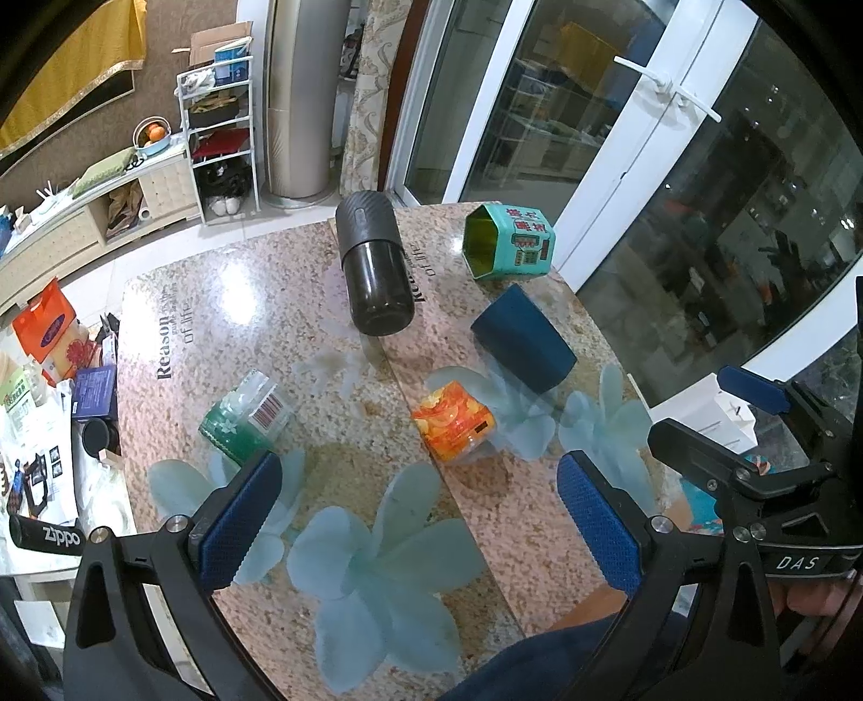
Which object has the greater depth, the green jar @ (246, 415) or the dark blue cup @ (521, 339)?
the dark blue cup
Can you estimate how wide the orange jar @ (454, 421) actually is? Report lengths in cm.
6.0 centimetres
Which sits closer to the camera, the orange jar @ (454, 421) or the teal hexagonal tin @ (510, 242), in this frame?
the orange jar
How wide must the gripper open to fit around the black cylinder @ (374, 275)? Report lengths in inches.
2.8 inches
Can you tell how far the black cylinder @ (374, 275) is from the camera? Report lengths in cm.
32.8 centimetres
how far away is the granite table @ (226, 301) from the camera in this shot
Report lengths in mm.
348 millimetres
